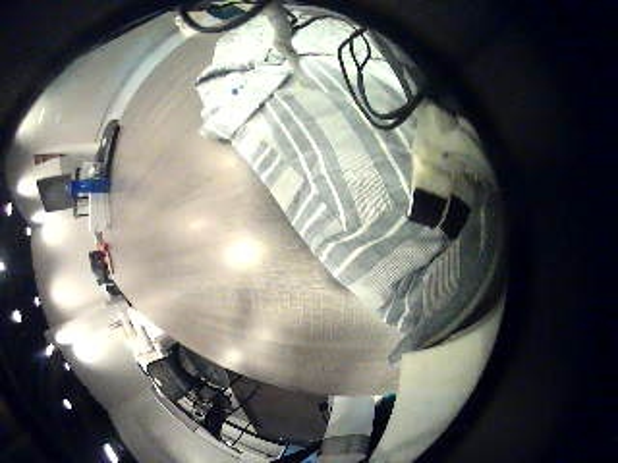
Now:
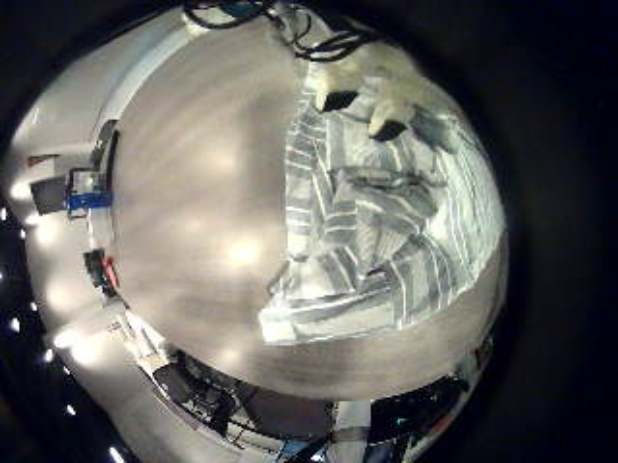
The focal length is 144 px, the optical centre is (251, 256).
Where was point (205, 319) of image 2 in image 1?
[171, 278]
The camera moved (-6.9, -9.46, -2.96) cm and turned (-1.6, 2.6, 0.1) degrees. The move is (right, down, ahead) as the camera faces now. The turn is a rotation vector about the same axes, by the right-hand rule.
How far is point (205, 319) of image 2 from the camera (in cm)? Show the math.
In image 1: (171, 278)
Lens distortion: too large to triangulate
Estimated depth ≈ 27.5 cm
